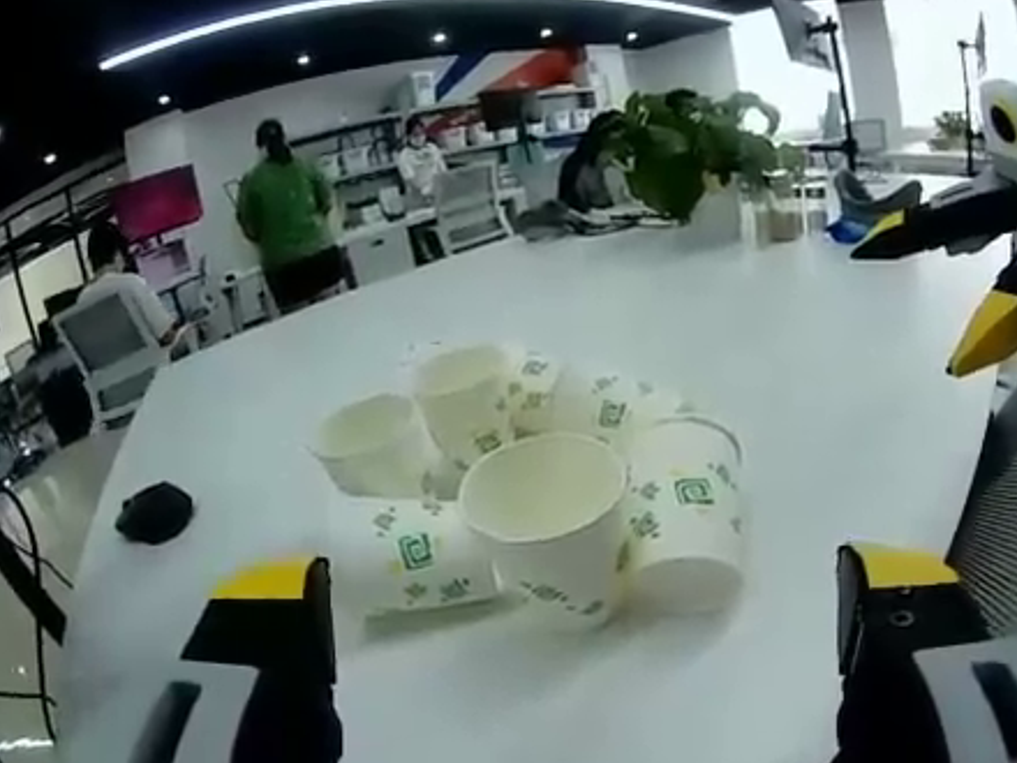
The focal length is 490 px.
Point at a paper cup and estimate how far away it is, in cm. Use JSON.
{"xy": [458, 382], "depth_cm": 31.8}
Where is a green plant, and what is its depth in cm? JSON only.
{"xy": [678, 144], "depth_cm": 79.1}
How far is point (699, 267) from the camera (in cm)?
77.1
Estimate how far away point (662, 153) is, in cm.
80.9
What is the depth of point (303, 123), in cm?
433.0
